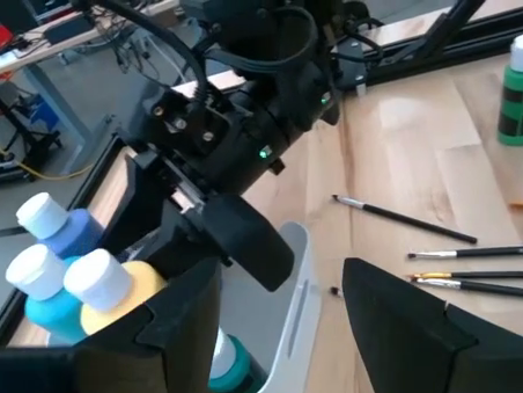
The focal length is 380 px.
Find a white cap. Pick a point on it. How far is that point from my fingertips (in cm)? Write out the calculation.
Where the fingertips would meet: at (285, 277), depth ≈ 11.0 cm
White cap: at (35, 271), depth ≈ 21.4 cm
Forward = object depth - fingertip depth = 21.4 - 11.0 = 10.4 cm
Right of the fingertips ≈ -13.4 cm
Down from the fingertips ≈ 1.5 cm
Straight-line distance = sqrt(forward^2 + right^2 + down^2) = sqrt(10.4^2 + (-13.4)^2 + 1.5^2) = 17.0 cm
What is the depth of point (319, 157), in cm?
45.5
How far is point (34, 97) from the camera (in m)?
3.130
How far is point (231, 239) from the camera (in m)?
0.186
